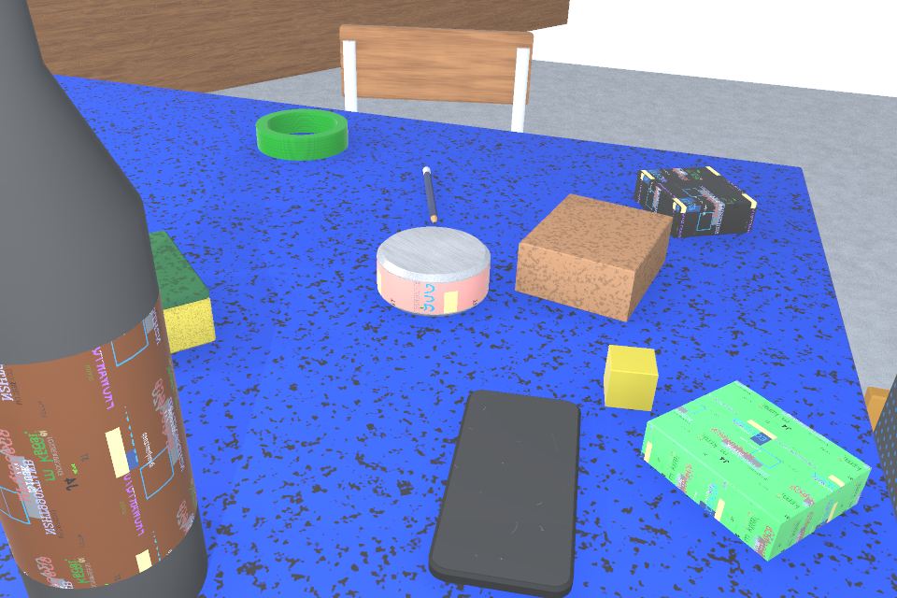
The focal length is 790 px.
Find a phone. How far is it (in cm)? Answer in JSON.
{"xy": [511, 496], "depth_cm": 41.1}
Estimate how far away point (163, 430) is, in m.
0.31
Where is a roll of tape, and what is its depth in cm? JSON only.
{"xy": [302, 143], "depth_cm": 81.8}
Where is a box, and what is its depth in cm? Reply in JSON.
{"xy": [695, 201], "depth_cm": 69.3}
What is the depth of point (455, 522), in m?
0.40
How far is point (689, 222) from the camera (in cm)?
69.2
